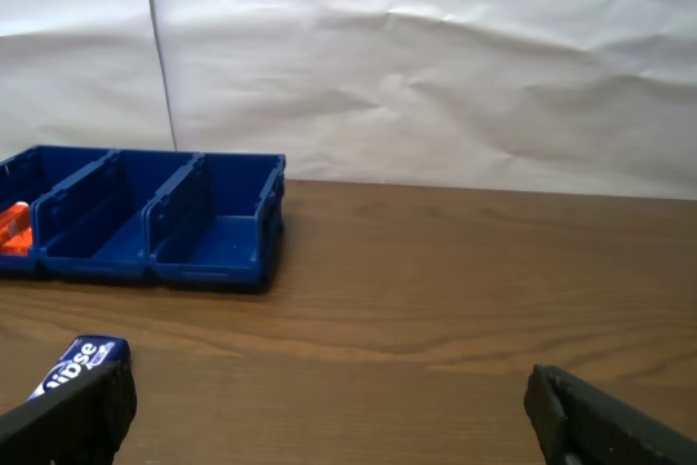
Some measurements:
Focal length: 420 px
<question>The blue tray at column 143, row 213 within 39 centimeters of the fingers' ends?</question>
<answer>yes</answer>
<question>The blue wrapper sideways from the fingers: how far?</question>
<answer>left 17.1 centimeters</answer>
<question>distance left right from fingers to the orange box at column 10, row 220?</question>
<answer>left 32.1 centimeters</answer>
<question>Would the orange box at column 10, row 220 remain out ahead of the end effector after it moves 58 centimeters forward?</question>
<answer>no</answer>
<question>Moving forward 20 centimeters along where it's aimed, does the hand stay short of the blue wrapper?</question>
<answer>no</answer>
